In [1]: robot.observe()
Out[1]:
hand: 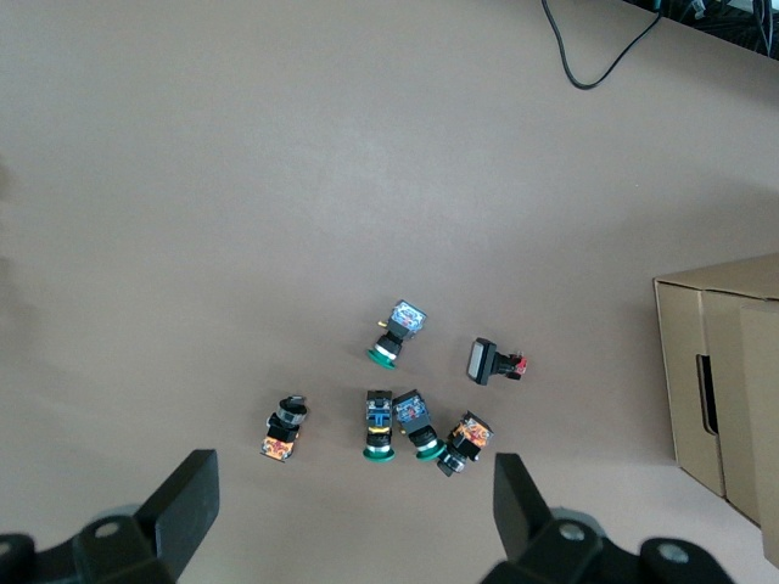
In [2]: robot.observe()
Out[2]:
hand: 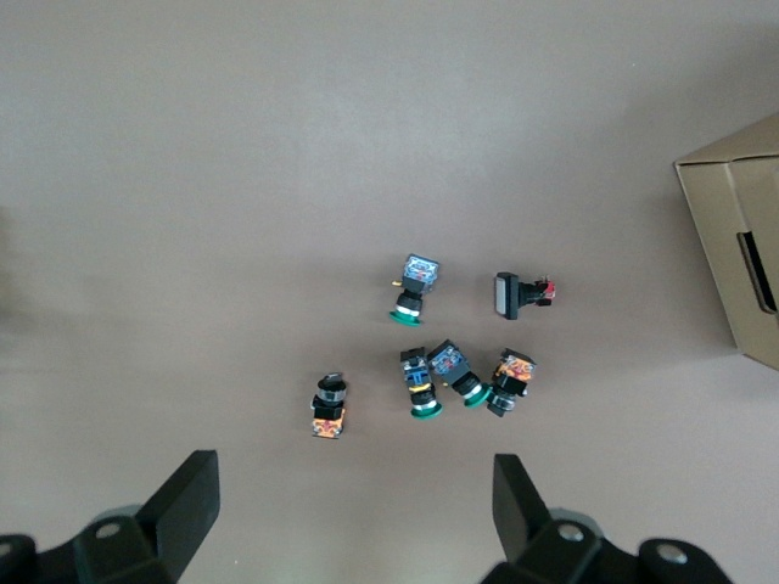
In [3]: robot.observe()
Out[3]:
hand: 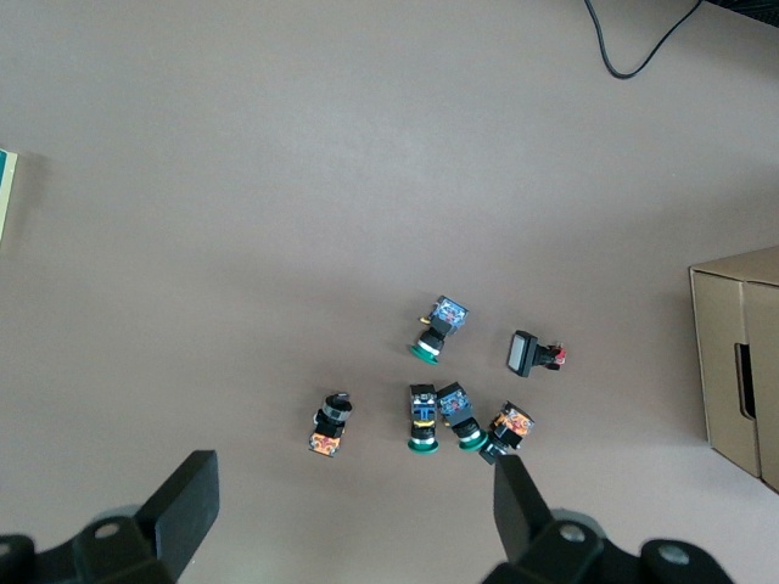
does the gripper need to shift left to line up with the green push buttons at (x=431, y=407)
No
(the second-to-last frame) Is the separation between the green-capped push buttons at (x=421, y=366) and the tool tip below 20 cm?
No
